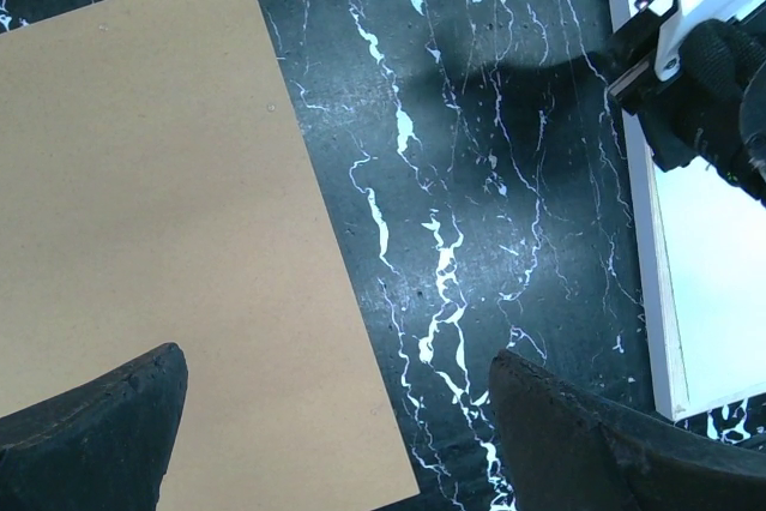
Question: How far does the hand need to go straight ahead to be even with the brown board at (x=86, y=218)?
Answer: Something like 17.6 centimeters.

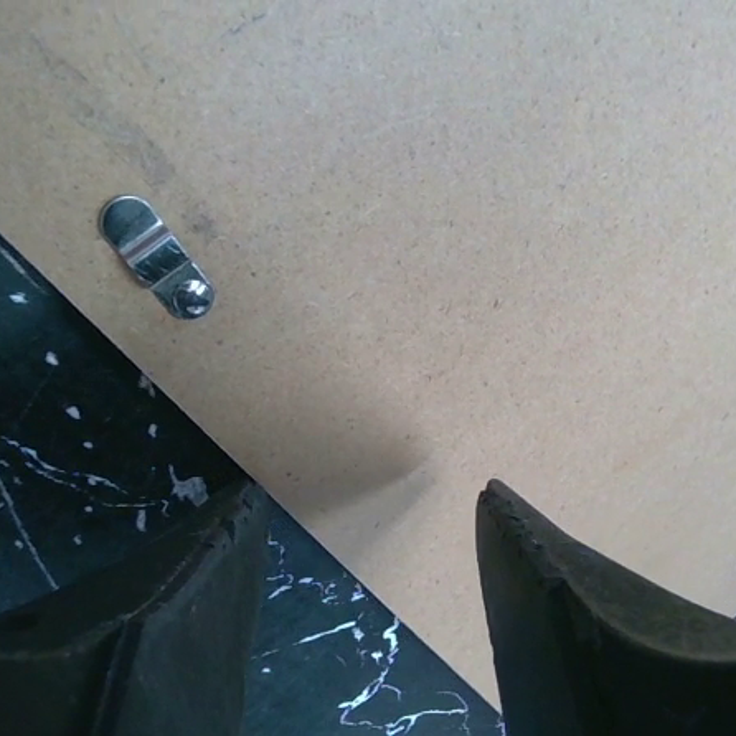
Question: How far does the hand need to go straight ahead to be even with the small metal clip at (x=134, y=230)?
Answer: Something like 0.8 centimeters.

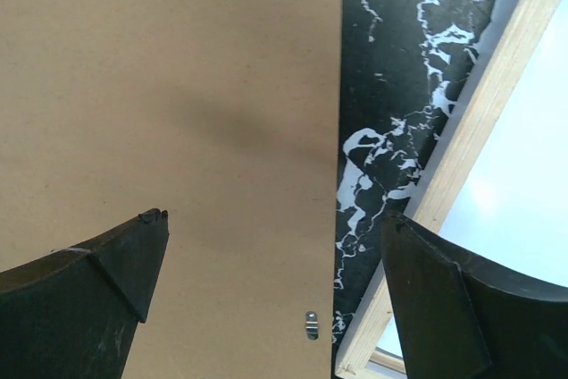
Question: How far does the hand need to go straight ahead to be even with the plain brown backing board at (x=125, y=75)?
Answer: Something like 10.3 centimeters.

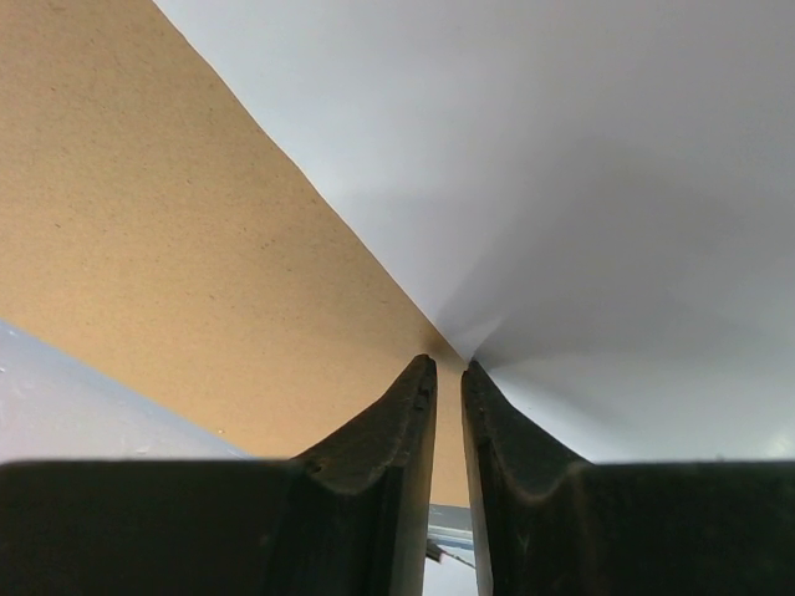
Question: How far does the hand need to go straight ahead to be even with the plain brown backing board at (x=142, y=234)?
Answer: Something like 1.9 centimeters.

